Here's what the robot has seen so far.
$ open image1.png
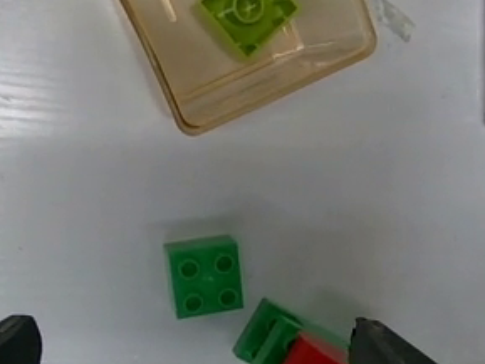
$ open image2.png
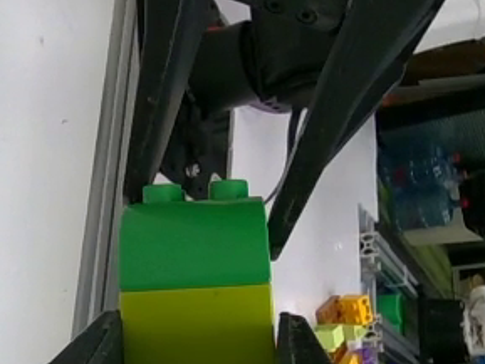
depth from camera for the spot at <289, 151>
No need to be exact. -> 72 centimetres
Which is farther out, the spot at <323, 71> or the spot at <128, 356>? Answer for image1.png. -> the spot at <128, 356>
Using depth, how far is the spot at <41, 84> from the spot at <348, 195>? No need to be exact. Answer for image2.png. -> 59 centimetres
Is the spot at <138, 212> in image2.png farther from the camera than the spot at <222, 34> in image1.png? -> no
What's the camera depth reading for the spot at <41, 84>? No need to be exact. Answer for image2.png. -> 40 centimetres
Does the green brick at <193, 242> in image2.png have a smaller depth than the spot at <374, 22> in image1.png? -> yes
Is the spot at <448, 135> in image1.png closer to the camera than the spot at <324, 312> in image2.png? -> yes
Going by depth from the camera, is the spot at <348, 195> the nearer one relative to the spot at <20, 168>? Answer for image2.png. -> no
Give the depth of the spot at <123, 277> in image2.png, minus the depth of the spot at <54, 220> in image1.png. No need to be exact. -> -16 centimetres
